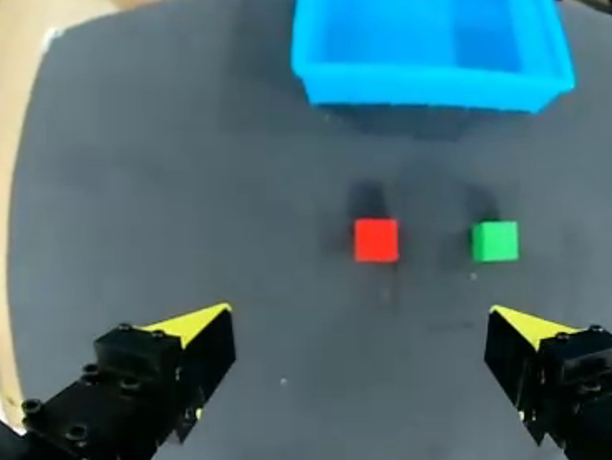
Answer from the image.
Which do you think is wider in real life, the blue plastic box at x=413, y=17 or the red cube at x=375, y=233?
blue plastic box
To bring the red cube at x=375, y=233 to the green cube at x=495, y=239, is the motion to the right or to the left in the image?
right
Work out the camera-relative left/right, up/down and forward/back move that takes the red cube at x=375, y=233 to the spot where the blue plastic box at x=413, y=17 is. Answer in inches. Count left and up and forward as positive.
(-1.7, +8.2, +2.7)
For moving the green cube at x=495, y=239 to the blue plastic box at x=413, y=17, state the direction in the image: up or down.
up
